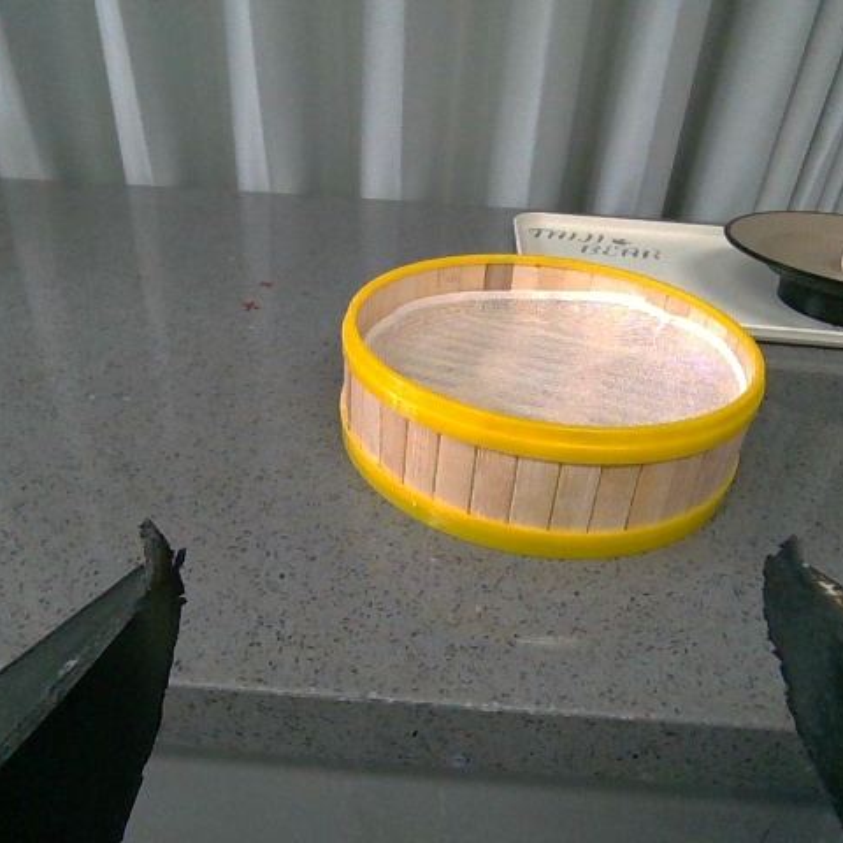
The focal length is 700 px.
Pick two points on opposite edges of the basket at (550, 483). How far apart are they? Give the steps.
Physical span ≈ 18.9 cm
Edges: (343, 390), (747, 423)
Apparent span = √((747 − 343)² + (423 − 390)²) = 405 px
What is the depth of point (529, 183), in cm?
79.1
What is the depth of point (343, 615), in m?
0.28
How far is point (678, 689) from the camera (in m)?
0.26
